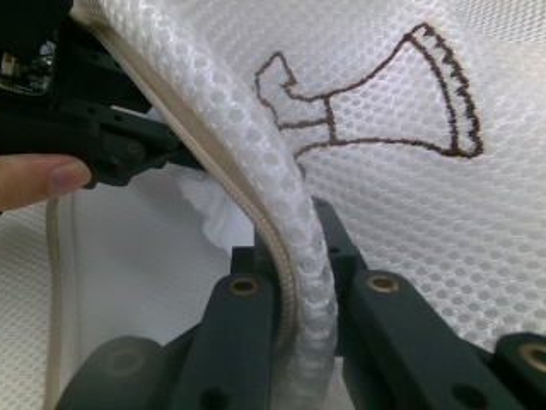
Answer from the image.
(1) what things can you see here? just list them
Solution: white mesh fabric, brown embroidery, beige zipper, black gripper parts, a fingertip
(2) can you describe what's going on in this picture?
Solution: a black gripper is holding the zippered edge of a white mesh fabric item with a brown stitched outline of a dress on it, while a person's finger touches another black device at the left.
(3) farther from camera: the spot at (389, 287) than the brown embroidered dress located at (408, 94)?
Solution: nope
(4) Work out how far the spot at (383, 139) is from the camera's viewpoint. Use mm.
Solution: roughly 184mm
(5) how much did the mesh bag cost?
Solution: i can't tell its price from the photo.
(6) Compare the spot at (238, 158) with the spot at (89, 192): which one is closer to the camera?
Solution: the spot at (238, 158)
